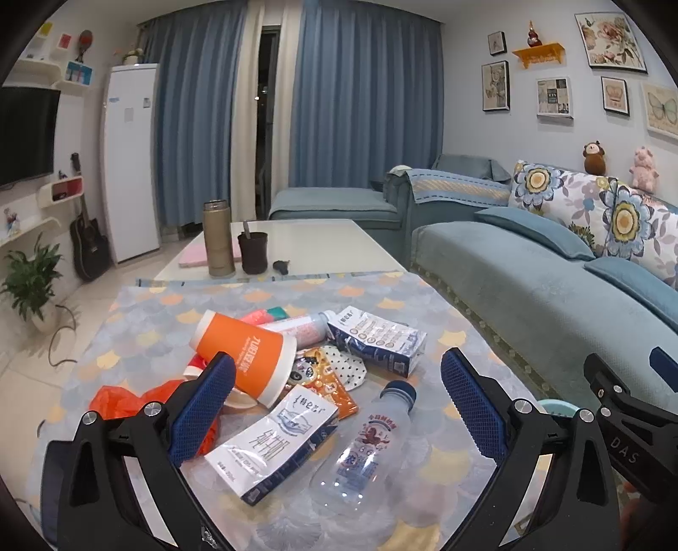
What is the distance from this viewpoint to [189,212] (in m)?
2.08

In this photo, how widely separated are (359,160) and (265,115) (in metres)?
1.01

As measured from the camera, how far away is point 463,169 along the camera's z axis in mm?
1792

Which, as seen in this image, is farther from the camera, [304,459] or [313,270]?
[313,270]

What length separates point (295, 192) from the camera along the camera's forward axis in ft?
6.05

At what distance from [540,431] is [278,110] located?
2.49 meters

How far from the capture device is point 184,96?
1582 mm

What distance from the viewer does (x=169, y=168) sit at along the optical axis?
6.064ft

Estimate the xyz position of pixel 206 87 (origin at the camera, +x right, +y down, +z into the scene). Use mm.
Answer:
(-1186, -1723, 1624)

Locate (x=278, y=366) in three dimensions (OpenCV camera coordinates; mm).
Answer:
(-69, 97, 278)

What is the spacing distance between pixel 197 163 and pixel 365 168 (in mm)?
1536

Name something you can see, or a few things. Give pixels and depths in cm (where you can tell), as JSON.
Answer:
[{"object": "clear bottle", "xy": [365, 449]}, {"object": "orange cup", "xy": [246, 356], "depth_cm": 26.4}, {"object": "table", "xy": [140, 322], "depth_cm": 39.1}]

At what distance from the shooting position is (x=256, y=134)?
2.00 m

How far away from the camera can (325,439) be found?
24.1cm

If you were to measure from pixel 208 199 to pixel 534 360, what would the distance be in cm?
251.2

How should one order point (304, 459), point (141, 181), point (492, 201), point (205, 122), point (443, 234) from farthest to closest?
point (205, 122) > point (141, 181) > point (492, 201) > point (443, 234) > point (304, 459)

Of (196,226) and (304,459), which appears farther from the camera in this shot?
(196,226)

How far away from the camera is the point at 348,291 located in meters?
0.56
